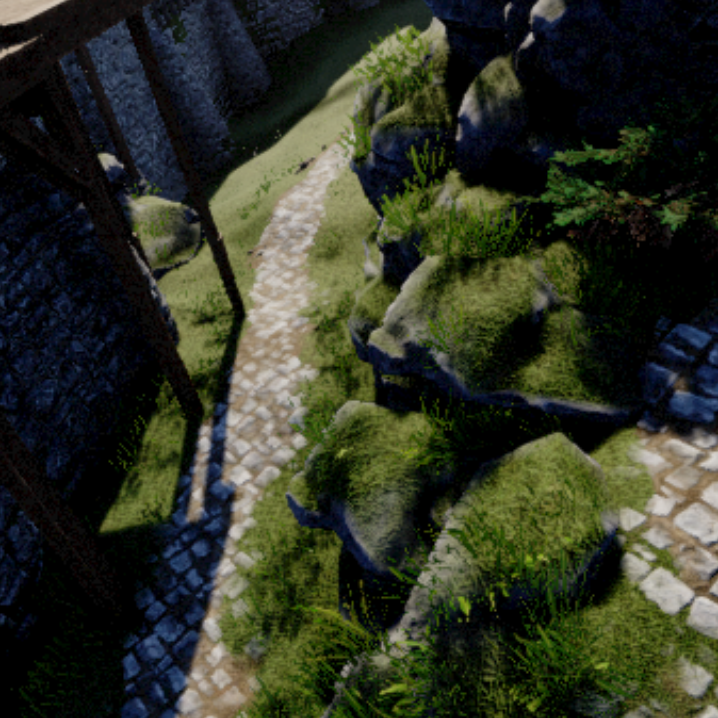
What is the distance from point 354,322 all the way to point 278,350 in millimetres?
3122

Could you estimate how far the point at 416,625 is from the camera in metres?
5.43

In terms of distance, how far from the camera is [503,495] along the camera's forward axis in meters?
5.92

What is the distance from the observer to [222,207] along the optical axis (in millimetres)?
22306

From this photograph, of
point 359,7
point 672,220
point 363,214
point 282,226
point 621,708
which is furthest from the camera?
point 359,7

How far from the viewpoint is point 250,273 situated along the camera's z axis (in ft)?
54.6

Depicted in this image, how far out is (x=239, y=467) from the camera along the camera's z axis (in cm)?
1039

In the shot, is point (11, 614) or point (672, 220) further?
point (11, 614)

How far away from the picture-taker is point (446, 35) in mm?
11910

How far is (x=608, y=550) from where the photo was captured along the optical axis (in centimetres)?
519

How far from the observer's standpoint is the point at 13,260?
10758 millimetres

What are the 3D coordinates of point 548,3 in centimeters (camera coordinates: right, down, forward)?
(215, -392, 839)

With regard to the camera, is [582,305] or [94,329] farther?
[94,329]

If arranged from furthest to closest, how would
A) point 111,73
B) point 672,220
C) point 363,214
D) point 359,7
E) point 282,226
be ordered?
point 359,7 → point 111,73 → point 282,226 → point 363,214 → point 672,220

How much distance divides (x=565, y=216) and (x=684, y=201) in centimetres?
110

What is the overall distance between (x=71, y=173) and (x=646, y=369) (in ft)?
23.5

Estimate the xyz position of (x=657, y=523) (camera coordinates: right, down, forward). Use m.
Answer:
(2.35, 1.31, 5.24)

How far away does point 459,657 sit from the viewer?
500cm

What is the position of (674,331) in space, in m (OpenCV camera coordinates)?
(3.10, -0.23, 6.80)

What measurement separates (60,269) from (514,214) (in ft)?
25.0

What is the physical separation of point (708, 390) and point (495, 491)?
2154mm

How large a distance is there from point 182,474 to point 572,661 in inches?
296

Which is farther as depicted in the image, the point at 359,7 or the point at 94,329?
the point at 359,7
